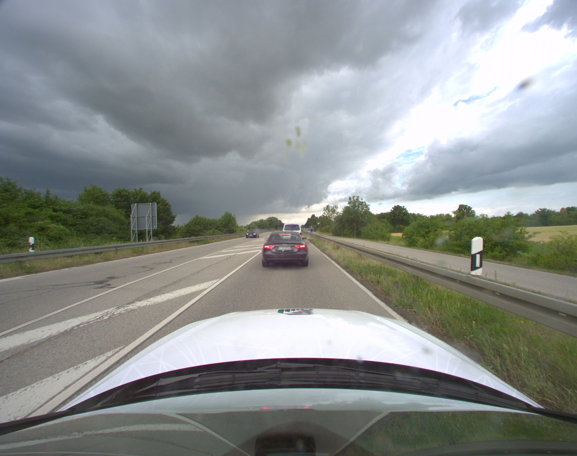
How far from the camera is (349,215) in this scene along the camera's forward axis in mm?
30532

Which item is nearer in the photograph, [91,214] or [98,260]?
[98,260]

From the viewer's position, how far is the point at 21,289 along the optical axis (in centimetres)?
560

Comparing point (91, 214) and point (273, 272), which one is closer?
point (273, 272)

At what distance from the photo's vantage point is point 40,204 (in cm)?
1987

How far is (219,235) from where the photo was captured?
1278 inches

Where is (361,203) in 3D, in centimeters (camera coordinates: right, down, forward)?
(933, -312, 2924)

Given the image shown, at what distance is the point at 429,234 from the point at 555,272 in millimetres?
9038

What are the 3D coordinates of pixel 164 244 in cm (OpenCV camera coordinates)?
(-974, 134, 1644)

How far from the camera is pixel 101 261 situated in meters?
10.4

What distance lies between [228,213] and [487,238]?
1637 inches

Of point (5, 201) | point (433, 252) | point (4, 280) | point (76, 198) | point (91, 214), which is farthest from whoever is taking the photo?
point (76, 198)

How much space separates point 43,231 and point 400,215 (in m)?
75.3

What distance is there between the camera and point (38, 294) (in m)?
5.22

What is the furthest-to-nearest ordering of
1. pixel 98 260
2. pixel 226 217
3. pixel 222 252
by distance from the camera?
1. pixel 226 217
2. pixel 222 252
3. pixel 98 260

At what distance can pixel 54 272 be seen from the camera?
26.1 feet

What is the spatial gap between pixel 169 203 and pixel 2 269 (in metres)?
27.4

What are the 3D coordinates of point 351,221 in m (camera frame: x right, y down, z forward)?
(8.59, -0.81, 31.48)

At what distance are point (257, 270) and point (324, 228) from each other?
4641 centimetres

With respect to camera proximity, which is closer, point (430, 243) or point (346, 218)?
point (430, 243)

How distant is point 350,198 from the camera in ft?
99.4

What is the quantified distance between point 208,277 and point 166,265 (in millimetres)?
3640

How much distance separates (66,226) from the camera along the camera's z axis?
1908 cm
